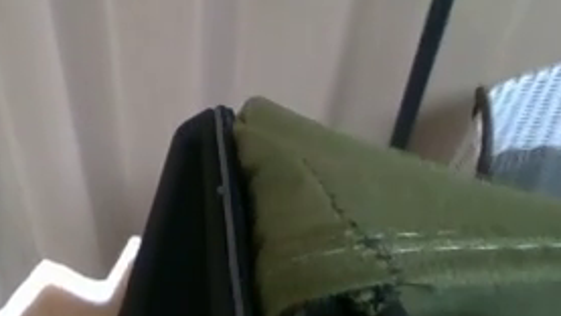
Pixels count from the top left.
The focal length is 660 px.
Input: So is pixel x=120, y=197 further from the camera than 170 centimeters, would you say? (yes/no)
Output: No
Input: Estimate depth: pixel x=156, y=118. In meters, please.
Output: 0.93 meters or so.
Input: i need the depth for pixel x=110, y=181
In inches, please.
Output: Roughly 39 inches from the viewpoint.
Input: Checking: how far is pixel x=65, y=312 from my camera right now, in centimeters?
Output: I'd estimate 109 centimeters.
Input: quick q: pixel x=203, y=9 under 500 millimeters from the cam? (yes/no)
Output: No
